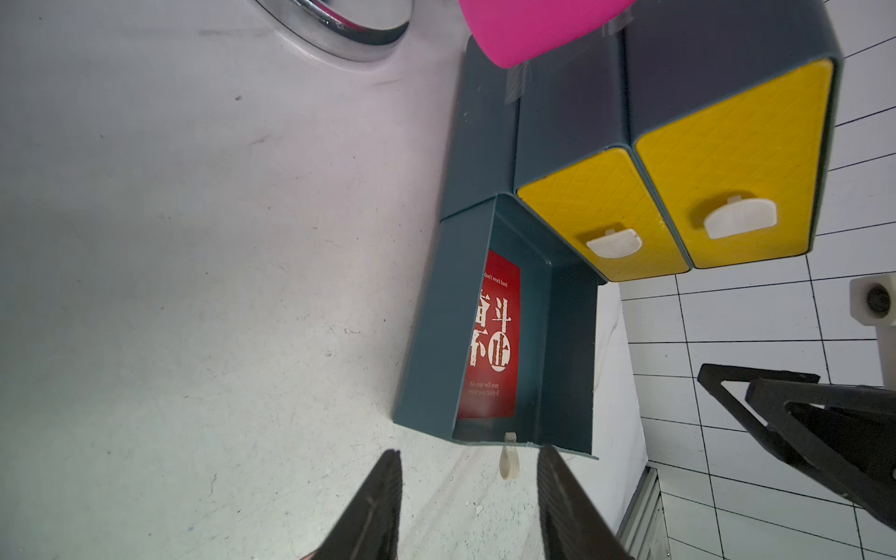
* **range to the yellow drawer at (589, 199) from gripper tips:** 17.7 cm
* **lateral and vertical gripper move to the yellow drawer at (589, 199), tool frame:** right: 8.6 cm, then up: 3.8 cm
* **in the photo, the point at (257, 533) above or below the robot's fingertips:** below
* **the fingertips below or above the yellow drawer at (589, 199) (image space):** below
